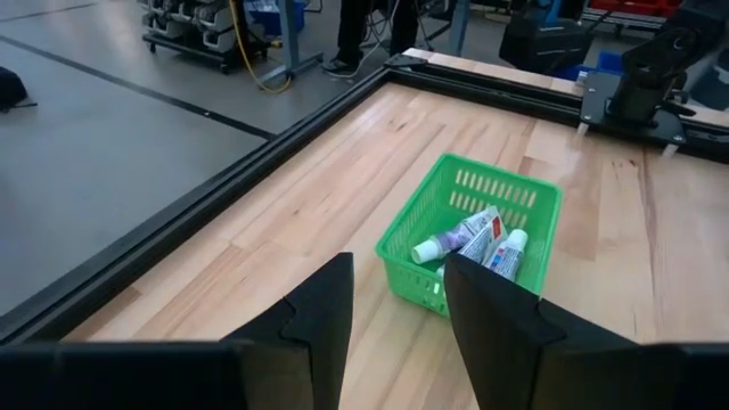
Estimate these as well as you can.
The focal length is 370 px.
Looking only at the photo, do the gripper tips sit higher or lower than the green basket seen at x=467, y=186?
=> Lower.
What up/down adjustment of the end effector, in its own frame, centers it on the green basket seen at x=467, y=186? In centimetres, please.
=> Down by 4.8 centimetres.
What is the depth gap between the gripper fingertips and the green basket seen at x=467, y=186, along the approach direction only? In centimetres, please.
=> 25.4 centimetres.
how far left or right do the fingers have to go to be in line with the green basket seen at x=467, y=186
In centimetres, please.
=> Right by 8.8 centimetres.
